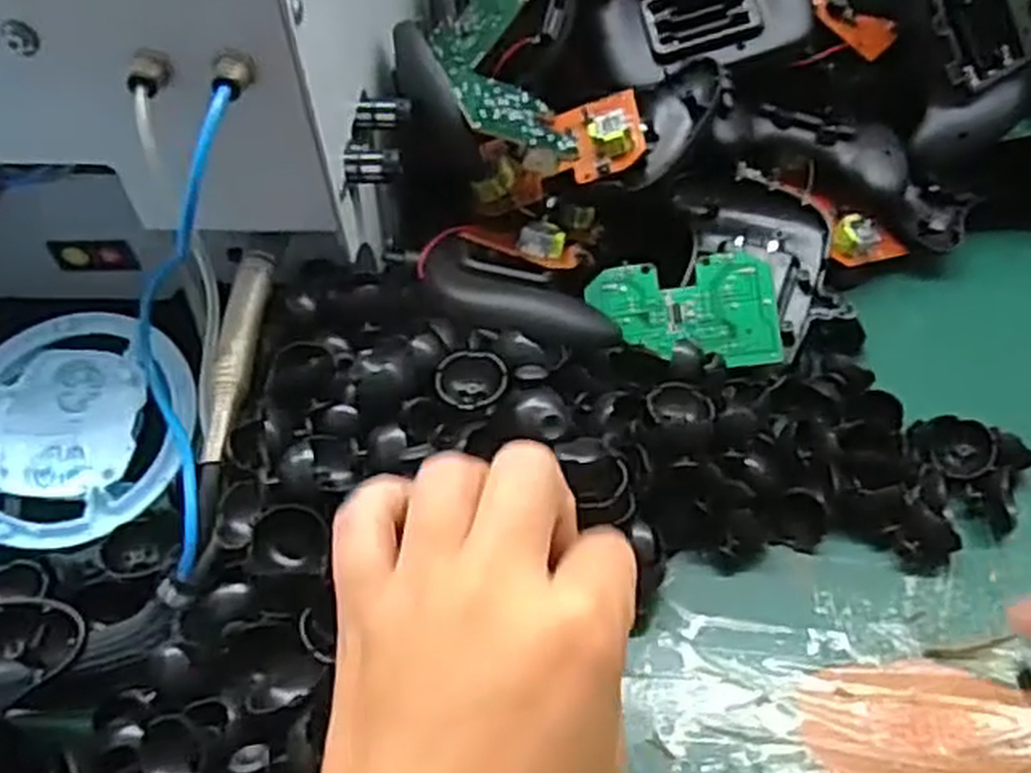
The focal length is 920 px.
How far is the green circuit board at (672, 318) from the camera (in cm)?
43.8
